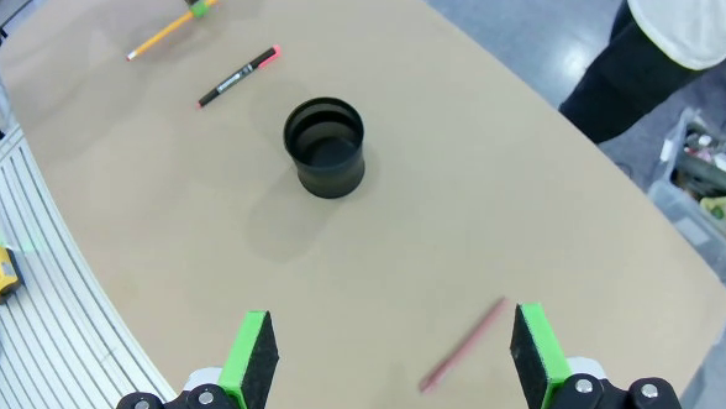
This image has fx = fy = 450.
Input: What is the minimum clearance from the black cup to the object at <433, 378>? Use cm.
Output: 20.5
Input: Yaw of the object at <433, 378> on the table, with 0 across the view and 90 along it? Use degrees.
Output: 45
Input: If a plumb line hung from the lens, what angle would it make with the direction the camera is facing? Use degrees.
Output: 17
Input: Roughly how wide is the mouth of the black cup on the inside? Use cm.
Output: 7.5
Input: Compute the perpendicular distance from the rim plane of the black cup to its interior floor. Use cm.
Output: 8.0
